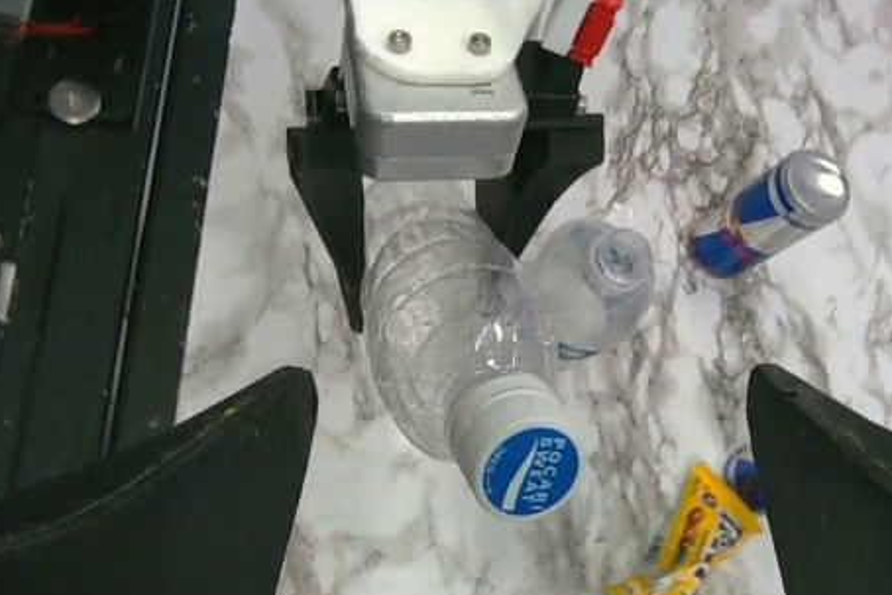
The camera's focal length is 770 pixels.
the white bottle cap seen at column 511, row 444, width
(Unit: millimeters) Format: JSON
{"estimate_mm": 29}
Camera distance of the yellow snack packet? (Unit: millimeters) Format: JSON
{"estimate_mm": 520}
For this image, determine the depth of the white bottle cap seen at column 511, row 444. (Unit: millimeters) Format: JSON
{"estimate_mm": 180}
